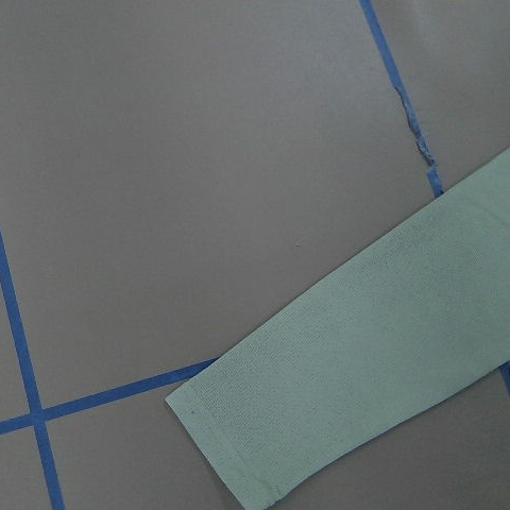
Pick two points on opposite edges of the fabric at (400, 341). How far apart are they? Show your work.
True size ≈ 14.3 cm
Edge pixels: (346, 264), (441, 400)
Size in the image = √((441 − 346)² + (400 − 264)²) = 166 px
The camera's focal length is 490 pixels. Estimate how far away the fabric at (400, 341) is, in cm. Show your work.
Depth = focal length × true size / size in the image = 490 × 14.3 / 166 = 42.2 cm
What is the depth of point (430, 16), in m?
0.493
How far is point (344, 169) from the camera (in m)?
0.462
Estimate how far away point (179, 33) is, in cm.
47.9
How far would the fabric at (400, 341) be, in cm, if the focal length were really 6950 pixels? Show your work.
Depth = focal length × true size / size in the image = 6950 × 14.3 / 166 = 598.7 cm
